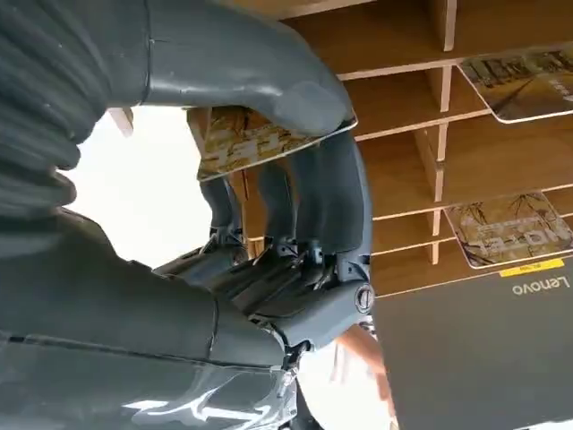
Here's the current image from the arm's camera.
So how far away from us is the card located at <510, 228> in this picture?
Roughly 19.3 cm

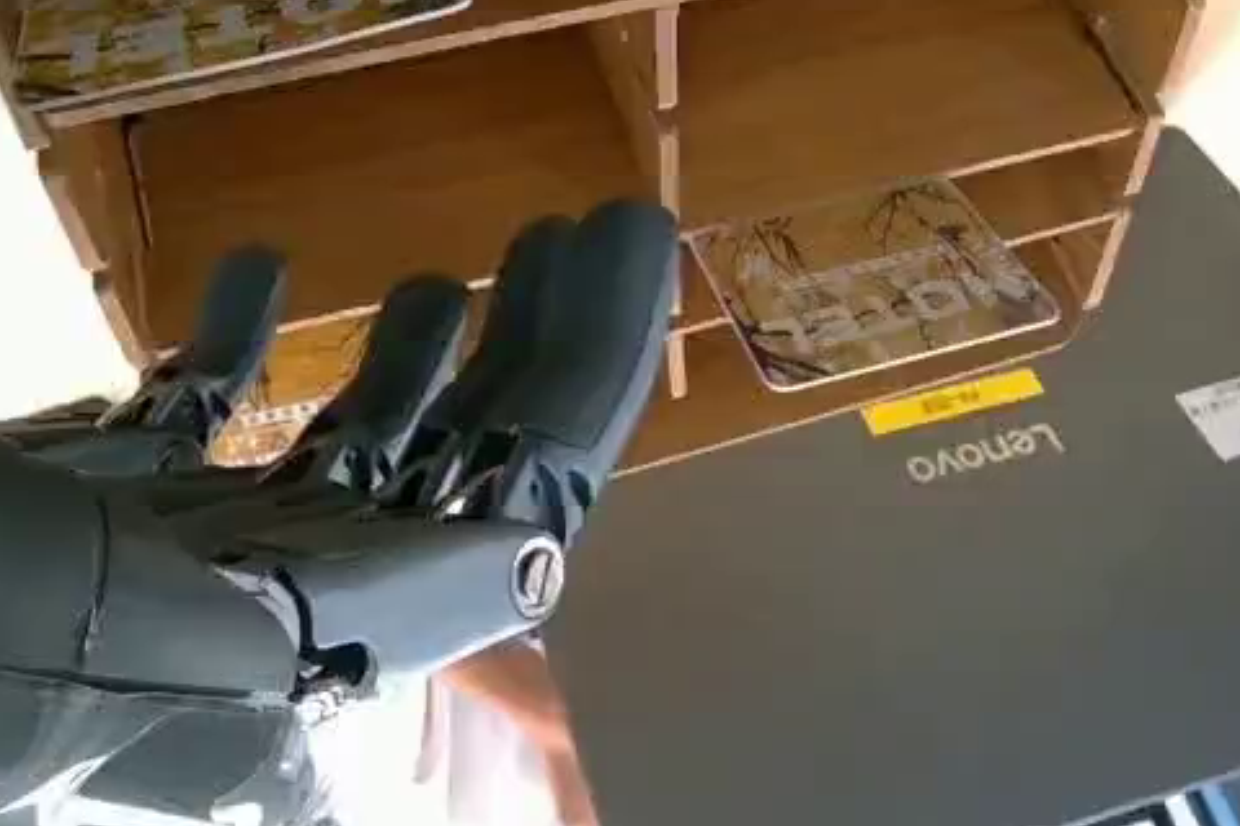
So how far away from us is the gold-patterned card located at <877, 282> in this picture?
Roughly 20.5 cm

